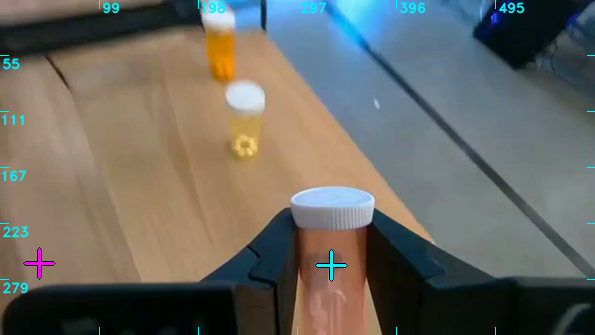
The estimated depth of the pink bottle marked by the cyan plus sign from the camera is 8.8 cm.
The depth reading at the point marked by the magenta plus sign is 31.1 cm.
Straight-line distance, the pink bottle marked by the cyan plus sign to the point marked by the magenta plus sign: 36.8 cm.
